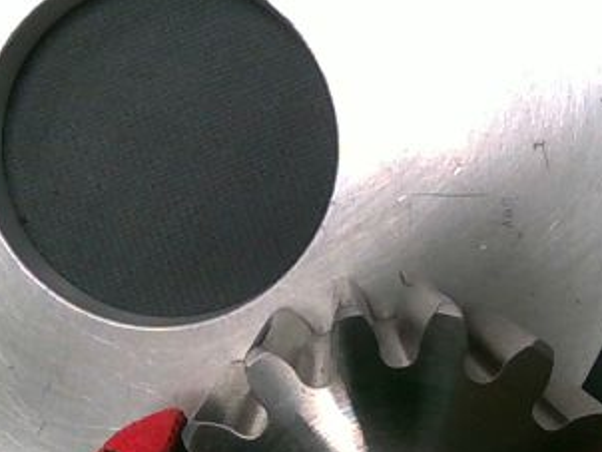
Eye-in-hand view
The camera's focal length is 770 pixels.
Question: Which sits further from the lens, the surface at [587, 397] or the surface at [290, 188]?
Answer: the surface at [290, 188]

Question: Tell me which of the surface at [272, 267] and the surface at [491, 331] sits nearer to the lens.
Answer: the surface at [491, 331]

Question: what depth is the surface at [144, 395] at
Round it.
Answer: 11 cm

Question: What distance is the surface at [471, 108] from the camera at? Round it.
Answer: 11 cm

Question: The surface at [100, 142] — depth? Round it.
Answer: 12 cm

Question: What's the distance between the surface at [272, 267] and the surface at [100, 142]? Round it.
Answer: 3 cm

